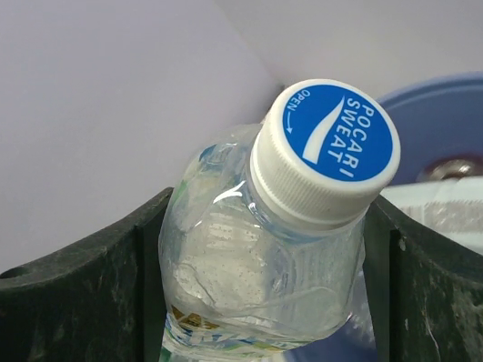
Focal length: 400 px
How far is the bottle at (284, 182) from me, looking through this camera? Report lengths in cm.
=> It's about 8.6 centimetres away.
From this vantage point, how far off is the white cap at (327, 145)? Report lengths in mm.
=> Looks like 87 millimetres.
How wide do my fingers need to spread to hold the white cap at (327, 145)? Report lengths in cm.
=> The white cap at (327, 145): about 3.0 centimetres.
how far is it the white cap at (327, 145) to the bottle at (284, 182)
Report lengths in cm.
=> Best guess: 1.2 centimetres.
